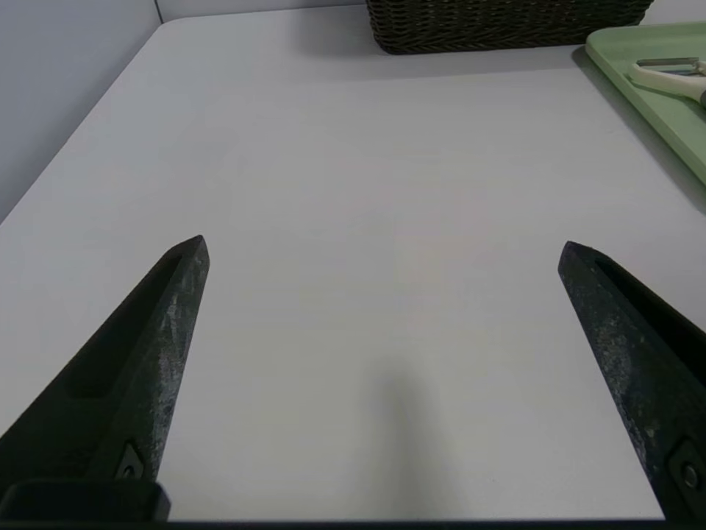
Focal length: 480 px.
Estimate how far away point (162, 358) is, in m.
0.090
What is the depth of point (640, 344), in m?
0.088
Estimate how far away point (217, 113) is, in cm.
37.9
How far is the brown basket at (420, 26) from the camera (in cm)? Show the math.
Actual span: about 20.8 cm
Edge pixels: (372, 26), (608, 26)
Apparent span = 608 - 372 = 236 px
Distance from the camera = focal length * actual span / apparent span = 480 * 20.8 / 236 = 42.3 cm
